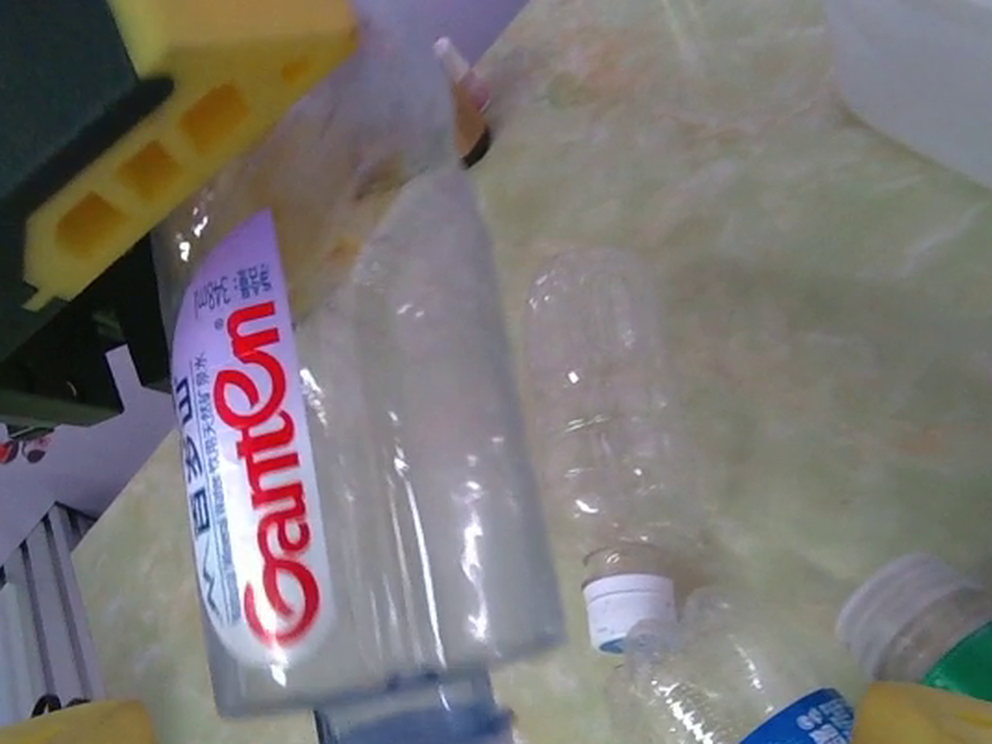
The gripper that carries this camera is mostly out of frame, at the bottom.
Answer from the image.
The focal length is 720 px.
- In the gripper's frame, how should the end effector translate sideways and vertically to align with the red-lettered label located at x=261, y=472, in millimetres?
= 33 to the left and 27 up
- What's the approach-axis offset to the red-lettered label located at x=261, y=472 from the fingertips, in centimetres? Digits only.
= 2.0
